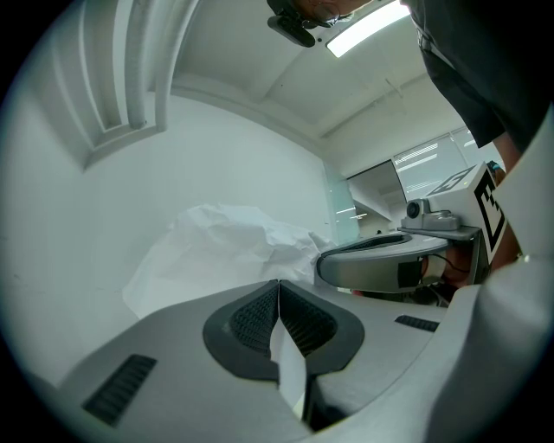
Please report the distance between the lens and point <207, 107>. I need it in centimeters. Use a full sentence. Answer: In this image, the depth of point <207, 107> is roughly 93.6 centimeters.
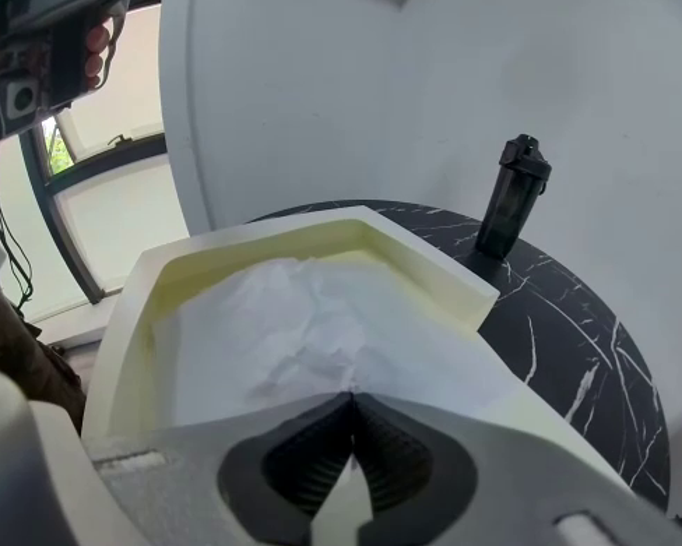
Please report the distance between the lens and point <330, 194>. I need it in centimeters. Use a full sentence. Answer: In this image, the depth of point <330, 194> is roughly 103.1 centimeters.
